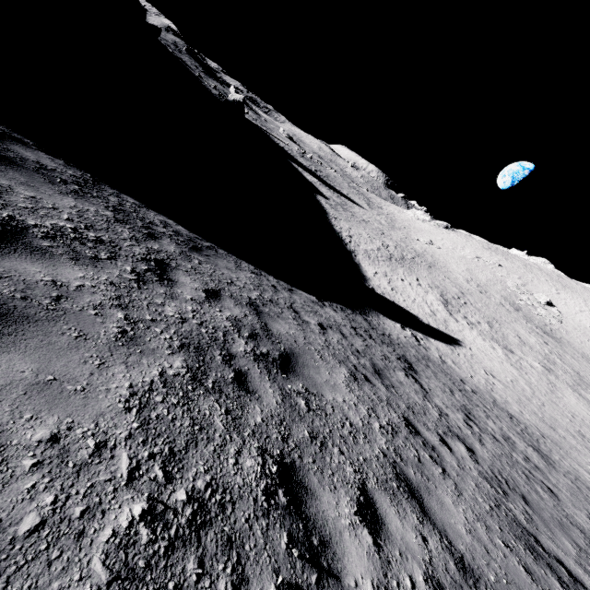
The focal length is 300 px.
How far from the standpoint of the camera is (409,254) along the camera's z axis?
1746 inches

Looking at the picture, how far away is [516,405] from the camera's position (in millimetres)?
16094

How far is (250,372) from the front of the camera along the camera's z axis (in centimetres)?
405

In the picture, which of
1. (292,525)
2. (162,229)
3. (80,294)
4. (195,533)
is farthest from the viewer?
(162,229)

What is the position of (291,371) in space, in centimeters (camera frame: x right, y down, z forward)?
(-5, 127, 494)

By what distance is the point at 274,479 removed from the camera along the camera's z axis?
273 centimetres

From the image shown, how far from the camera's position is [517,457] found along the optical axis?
8633mm

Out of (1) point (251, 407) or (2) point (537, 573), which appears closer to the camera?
(1) point (251, 407)

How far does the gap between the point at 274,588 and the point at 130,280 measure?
3748 millimetres

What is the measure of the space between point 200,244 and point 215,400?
594 centimetres

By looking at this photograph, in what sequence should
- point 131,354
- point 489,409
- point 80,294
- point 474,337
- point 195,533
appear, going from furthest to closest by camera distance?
1. point 474,337
2. point 489,409
3. point 80,294
4. point 131,354
5. point 195,533

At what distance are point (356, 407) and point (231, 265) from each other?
5169mm

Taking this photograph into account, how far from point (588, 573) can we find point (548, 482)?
4067mm

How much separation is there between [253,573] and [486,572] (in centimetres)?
312

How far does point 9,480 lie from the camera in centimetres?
158

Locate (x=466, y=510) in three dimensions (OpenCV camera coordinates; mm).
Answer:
(2518, 3152, 4320)

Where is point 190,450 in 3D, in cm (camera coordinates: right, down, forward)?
(-86, 128, 243)

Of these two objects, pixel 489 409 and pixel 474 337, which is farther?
pixel 474 337

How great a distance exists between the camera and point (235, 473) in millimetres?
2520

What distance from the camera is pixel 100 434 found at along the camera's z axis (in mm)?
2078

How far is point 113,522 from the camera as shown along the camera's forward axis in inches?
67.3

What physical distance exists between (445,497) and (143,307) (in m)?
5.01

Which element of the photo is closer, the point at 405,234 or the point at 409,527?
the point at 409,527
